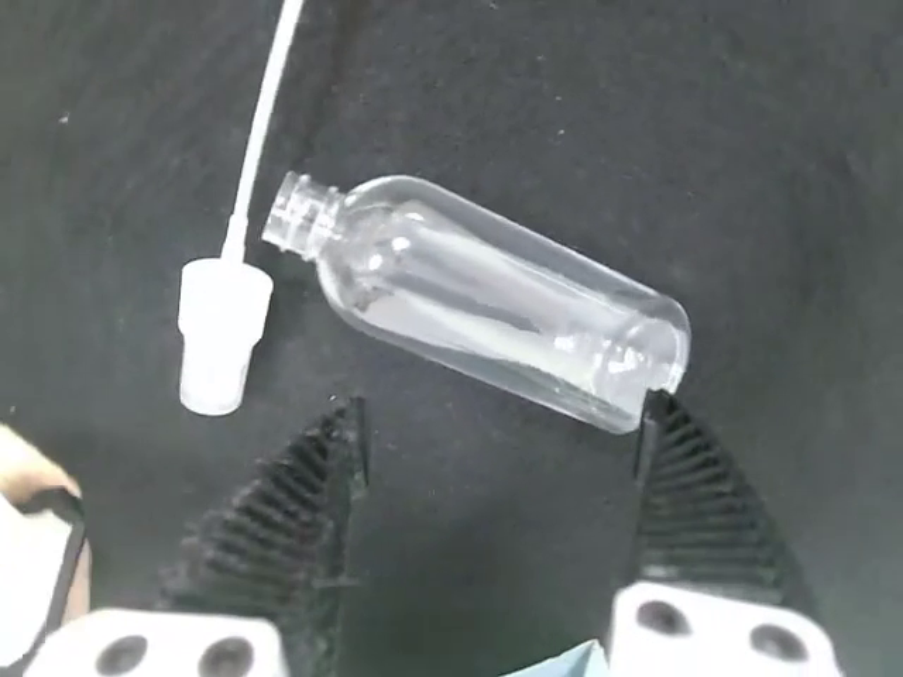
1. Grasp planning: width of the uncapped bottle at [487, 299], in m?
0.049 metres
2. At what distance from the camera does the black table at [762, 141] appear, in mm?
187 millimetres
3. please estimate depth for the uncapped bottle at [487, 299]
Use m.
0.193 metres
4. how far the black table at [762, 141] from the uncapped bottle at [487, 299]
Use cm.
9.2 centimetres
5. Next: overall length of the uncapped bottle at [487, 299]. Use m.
0.140 metres
